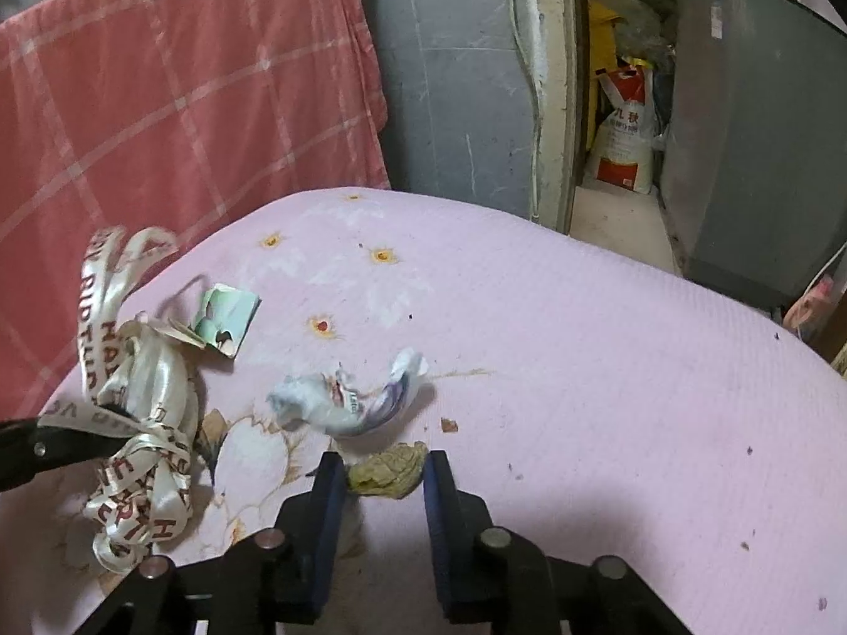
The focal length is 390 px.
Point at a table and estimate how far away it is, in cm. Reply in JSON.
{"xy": [605, 360], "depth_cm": 12.8}
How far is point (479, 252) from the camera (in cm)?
18.0
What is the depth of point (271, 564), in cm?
6.7
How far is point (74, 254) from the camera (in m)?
0.200
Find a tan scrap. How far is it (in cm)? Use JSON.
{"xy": [387, 469], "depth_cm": 11.8}
